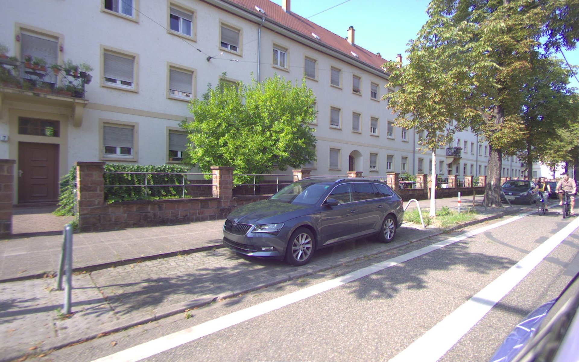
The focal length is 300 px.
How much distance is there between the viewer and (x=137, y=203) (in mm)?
7779

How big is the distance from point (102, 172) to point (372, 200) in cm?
645

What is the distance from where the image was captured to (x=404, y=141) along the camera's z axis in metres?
29.3

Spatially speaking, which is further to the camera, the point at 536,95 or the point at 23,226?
the point at 536,95

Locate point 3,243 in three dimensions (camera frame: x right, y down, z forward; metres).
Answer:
(-5.38, 1.21, 5.70)

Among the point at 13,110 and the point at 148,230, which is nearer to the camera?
the point at 148,230

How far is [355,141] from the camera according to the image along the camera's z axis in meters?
24.1

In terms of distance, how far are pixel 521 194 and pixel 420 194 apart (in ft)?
18.5

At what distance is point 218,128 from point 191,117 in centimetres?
291

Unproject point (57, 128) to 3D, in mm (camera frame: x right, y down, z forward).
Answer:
(-8912, -1847, 11675)

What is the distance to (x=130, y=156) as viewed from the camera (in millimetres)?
13415

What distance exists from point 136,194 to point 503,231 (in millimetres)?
10359

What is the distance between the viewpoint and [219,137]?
12.4 m

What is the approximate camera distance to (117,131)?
13028mm

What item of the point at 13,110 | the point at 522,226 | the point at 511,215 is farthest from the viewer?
the point at 511,215

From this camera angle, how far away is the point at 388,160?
2776 centimetres

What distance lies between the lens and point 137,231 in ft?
23.3

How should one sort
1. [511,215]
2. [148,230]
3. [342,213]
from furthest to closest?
[511,215], [148,230], [342,213]

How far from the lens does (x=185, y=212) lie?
861cm

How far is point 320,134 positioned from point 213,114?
31.8 ft

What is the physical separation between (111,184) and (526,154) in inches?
1054

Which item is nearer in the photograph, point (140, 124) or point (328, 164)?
point (140, 124)

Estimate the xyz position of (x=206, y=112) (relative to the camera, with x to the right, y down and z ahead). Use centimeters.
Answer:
(-332, -261, 1254)
